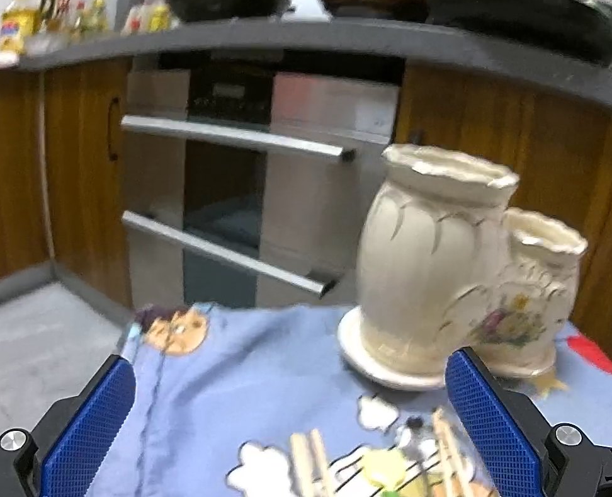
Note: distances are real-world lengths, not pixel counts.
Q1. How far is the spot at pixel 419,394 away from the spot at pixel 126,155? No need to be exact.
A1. Around 79 cm.

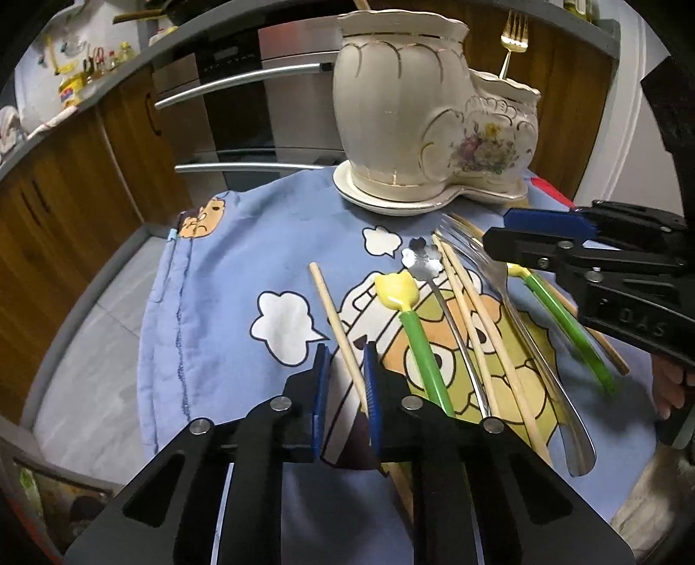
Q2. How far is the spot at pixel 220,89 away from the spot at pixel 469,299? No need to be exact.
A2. Around 64 cm.

